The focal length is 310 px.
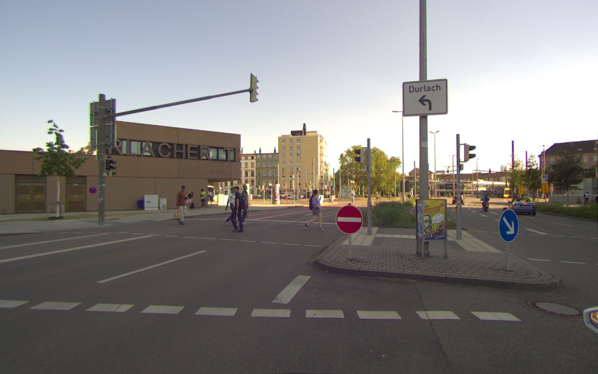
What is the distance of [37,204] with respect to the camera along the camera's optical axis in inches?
940

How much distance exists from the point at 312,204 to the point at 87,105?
12.8 m

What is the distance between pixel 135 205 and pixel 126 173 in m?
2.87

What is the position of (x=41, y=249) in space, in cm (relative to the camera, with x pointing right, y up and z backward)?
(-634, -142, -748)

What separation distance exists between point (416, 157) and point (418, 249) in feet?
6.63

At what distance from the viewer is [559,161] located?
26.9 meters

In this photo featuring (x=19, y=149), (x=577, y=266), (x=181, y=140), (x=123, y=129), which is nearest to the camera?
(x=577, y=266)

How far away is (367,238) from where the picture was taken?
32.7ft

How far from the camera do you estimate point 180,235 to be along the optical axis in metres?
10.2

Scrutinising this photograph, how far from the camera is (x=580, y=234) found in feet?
39.6

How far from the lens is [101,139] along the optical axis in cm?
1504

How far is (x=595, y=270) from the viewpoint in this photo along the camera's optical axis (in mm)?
6231

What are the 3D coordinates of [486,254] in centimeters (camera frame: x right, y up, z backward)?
(427, -144, -706)

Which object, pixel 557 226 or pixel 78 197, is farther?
pixel 78 197

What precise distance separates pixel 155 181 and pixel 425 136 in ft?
87.7

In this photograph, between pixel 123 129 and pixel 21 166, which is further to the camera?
pixel 123 129

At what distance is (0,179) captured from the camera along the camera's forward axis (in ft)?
73.6

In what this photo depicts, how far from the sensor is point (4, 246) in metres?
8.09

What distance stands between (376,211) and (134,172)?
2200 centimetres

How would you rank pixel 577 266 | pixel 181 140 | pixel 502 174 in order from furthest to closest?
1. pixel 502 174
2. pixel 181 140
3. pixel 577 266

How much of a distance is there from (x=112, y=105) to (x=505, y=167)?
5325 cm

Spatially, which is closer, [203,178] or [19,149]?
[19,149]

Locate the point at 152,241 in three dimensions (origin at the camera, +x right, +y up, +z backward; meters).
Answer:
(-4.42, -1.48, -9.10)
